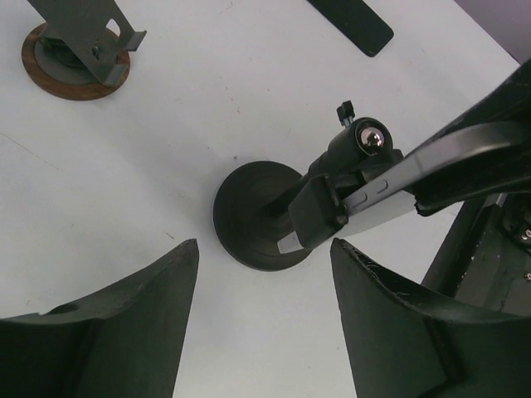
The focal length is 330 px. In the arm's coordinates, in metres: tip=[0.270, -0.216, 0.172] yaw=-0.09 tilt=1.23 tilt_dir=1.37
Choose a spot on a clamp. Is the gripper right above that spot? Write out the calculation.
Clamp: at (317, 212)
Spot straight below the gripper: (214, 277)
Offset right in the image: about 0.016 m
Offset up in the image: about 0.008 m
Image right, in the arm's axes = (cos(yaw), sin(yaw)) = (cos(-0.09), sin(-0.09)) = (0.996, -0.090)
Image up, in the arm's axes = (-sin(yaw), cos(yaw)) = (0.090, 0.996)
Move = offset right * image right + offset up * image up = 0.016 * (0.996, -0.090) + 0.008 * (0.090, 0.996) = (0.017, 0.007) m
Target = tip + move = (0.270, -0.216) + (0.017, 0.007) = (0.287, -0.209) m
Length of the move = sqrt(0.017^2 + 0.007^2) = 0.018 m
Lined up (within 0.02 m)? 0.018 < 0.02, so yes
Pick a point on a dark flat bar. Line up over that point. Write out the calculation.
Dark flat bar: at (353, 23)
Spot straight below the gripper: (214, 277)
Offset right in the image: about 0.177 m
Offset up in the image: about 0.355 m
Image right, in the arm's axes = (cos(yaw), sin(yaw)) = (cos(-0.09), sin(-0.09)) = (0.996, -0.090)
Image up, in the arm's axes = (-sin(yaw), cos(yaw)) = (0.090, 0.996)
Move = offset right * image right + offset up * image up = 0.177 * (0.996, -0.090) + 0.355 * (0.090, 0.996) = (0.208, 0.338) m
Target = tip + move = (0.270, -0.216) + (0.208, 0.338) = (0.478, 0.122) m
Length of the move = sqrt(0.208^2 + 0.338^2) = 0.397 m
Lined up before moving (within 0.02 m)? 0.397 >= 0.02, so no
